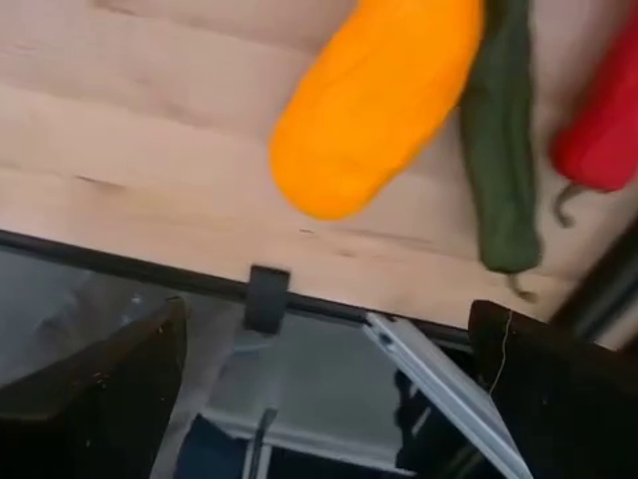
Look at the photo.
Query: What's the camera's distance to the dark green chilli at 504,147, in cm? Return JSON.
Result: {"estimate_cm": 18.0}
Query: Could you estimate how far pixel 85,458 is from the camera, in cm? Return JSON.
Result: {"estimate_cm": 6.0}
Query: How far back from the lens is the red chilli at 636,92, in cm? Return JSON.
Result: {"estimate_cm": 16.2}
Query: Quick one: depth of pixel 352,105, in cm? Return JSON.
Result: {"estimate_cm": 15.1}
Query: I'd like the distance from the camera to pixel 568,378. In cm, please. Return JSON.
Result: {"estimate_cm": 7.6}
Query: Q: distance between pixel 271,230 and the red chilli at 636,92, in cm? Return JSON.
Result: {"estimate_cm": 17.4}
